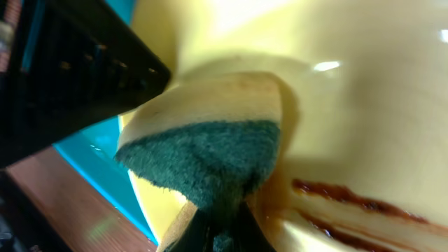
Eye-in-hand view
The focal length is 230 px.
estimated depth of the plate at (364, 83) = 7.0 cm
